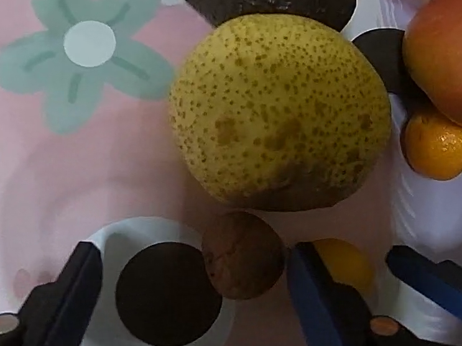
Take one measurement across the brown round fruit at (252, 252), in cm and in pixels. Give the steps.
True size ≈ 2.8 cm
Edges: (204, 262), (283, 246)
Size in the image = √((283 − 204)² + (262 − 246)²) = 81 px
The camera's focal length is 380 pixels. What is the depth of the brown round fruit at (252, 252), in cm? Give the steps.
Depth = focal length × true size / size in the image = 380 × 2.8 / 81 = 13.1 cm
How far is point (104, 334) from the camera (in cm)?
12.8
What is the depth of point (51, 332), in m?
0.07
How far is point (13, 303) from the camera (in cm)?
12.1
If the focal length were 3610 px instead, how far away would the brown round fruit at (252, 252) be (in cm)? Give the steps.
Depth = focal length × true size / size in the image = 3610 × 2.8 / 81 = 124.8 cm
